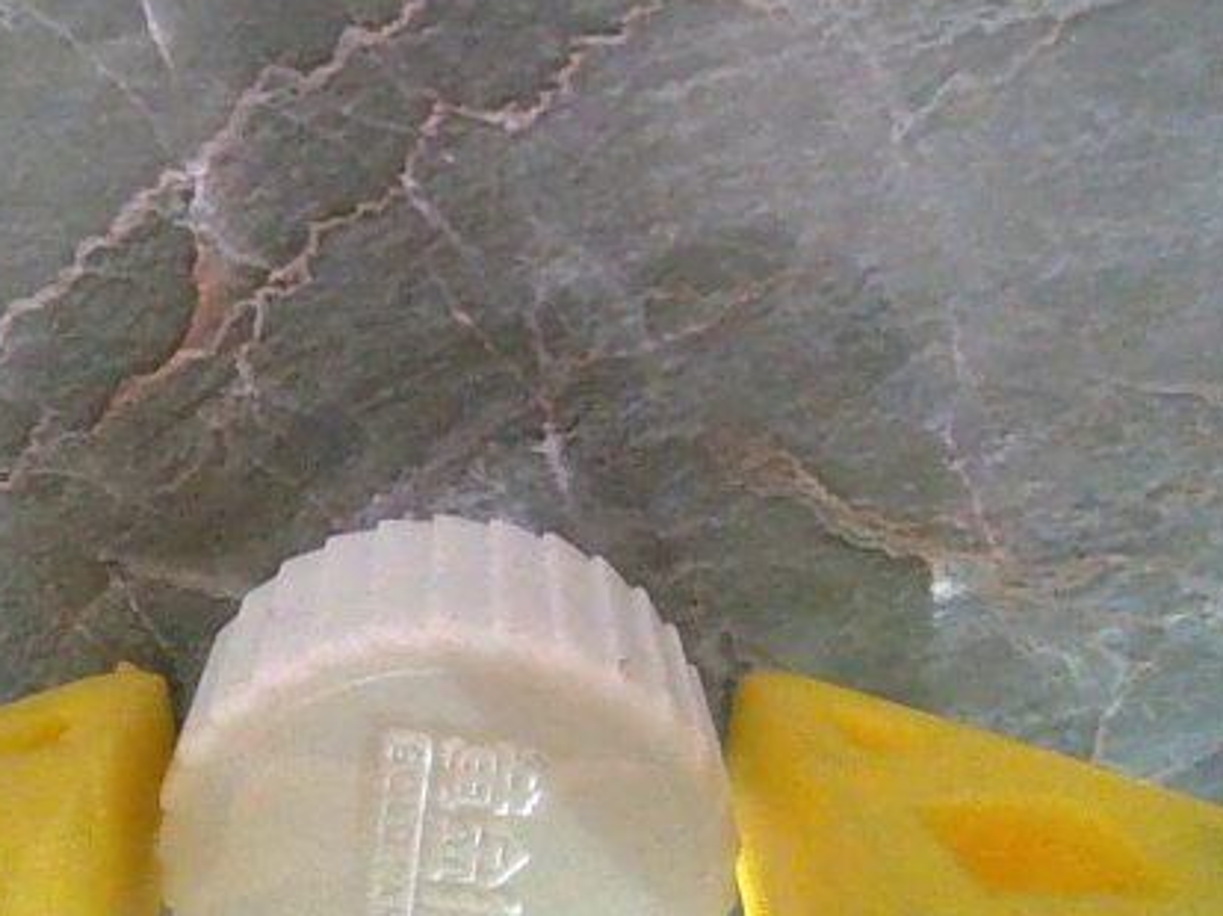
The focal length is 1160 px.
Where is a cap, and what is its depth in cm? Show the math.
Location: (447, 793)
Opposite edges: (172, 765), (722, 765)
Apparent size = 722 − 172 = 550 px
Actual size ≈ 3.8 cm
Distance = focal length × actual size / apparent size = 1160 × 3.8 / 550 = 8.0 cm
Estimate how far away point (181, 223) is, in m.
0.08
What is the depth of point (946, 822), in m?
0.07
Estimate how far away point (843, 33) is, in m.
0.08
